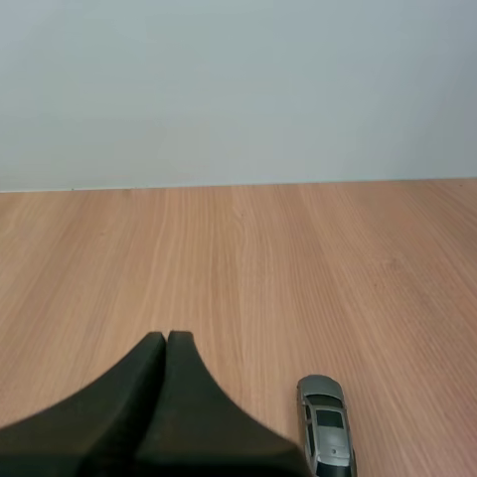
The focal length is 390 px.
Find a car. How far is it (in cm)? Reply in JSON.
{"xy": [330, 452], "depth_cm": 19.1}
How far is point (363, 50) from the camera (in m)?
0.395
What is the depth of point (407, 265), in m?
0.343
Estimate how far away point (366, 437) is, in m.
0.218
